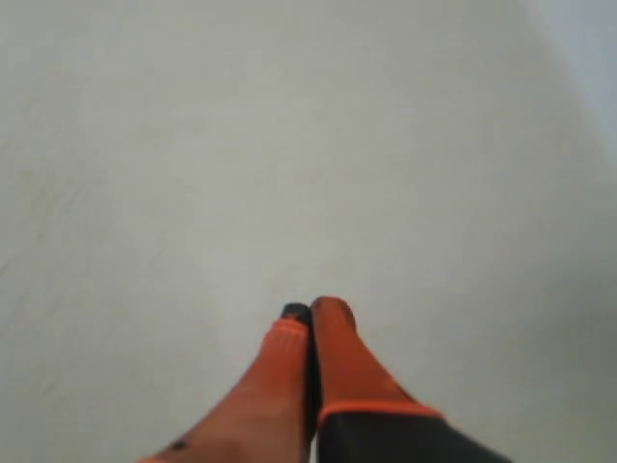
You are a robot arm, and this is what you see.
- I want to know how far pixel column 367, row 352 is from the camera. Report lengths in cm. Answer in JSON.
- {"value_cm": 9.2}
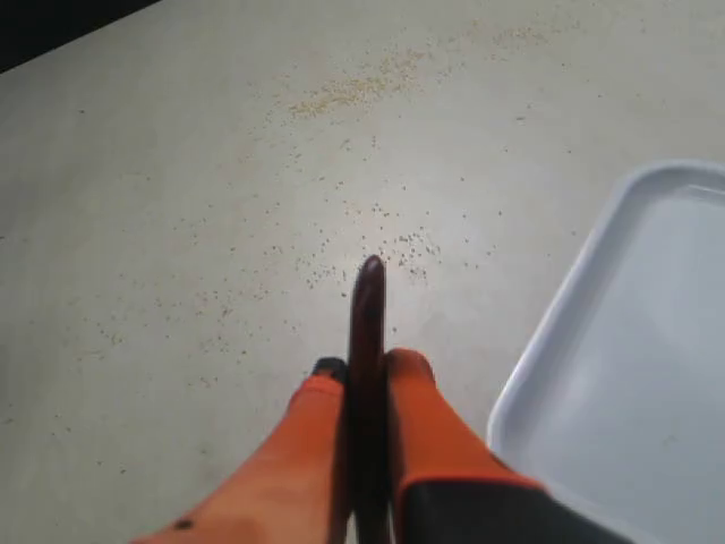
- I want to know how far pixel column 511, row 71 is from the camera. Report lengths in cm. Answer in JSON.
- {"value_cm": 41.4}
